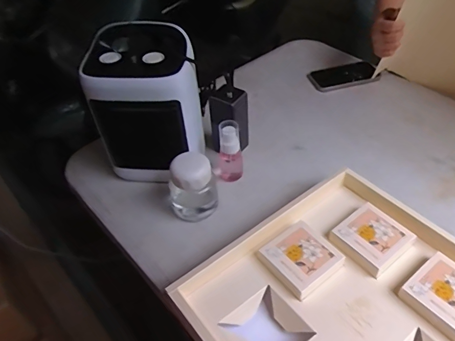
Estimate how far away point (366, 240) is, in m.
0.550
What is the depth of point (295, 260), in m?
0.530
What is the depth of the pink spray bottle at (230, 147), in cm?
68.8
